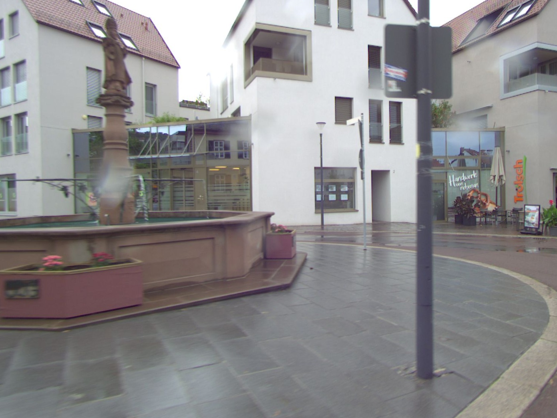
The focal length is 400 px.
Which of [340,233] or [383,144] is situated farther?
[383,144]

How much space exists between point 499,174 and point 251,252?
18225 millimetres

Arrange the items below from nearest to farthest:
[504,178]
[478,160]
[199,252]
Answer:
1. [199,252]
2. [504,178]
3. [478,160]

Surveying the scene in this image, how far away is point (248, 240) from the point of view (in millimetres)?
6794

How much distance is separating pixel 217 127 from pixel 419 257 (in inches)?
568

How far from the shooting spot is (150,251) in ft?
19.0

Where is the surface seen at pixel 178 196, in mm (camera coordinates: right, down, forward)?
(-5701, -722, 23215)

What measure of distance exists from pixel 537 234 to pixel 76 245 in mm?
15852

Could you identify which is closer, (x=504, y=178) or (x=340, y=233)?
(x=340, y=233)

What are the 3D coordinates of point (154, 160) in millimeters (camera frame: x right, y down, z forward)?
(-6893, -2595, 22688)

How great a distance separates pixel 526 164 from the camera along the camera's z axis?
21.5 meters

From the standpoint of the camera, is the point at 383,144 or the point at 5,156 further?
the point at 5,156

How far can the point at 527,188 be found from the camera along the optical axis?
21.5 m

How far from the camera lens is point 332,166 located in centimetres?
2086

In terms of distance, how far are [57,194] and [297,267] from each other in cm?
1464

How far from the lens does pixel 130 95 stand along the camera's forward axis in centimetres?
813

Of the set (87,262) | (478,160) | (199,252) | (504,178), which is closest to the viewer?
(87,262)

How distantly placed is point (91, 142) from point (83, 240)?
68.2 ft

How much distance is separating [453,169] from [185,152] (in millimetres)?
15314

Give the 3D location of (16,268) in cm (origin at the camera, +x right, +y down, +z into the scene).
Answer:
(-307, 67, 492)

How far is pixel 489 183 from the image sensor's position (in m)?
22.8

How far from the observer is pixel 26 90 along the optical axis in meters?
23.7

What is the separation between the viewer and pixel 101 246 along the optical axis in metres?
5.35
